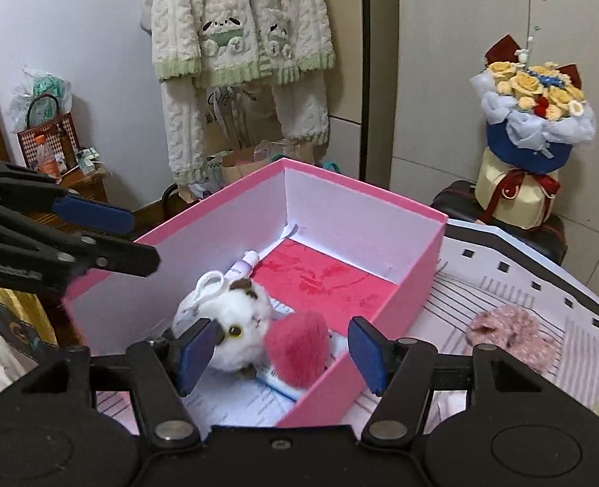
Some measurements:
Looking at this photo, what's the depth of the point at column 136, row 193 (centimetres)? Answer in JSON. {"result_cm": 158.7}
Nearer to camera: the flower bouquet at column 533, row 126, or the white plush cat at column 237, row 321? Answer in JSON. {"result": "white plush cat"}
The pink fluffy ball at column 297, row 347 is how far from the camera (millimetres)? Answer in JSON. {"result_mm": 269}
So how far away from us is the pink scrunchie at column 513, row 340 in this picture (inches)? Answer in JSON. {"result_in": 11.8}
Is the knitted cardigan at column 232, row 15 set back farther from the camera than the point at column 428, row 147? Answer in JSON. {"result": false}
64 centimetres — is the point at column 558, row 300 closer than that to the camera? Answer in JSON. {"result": true}
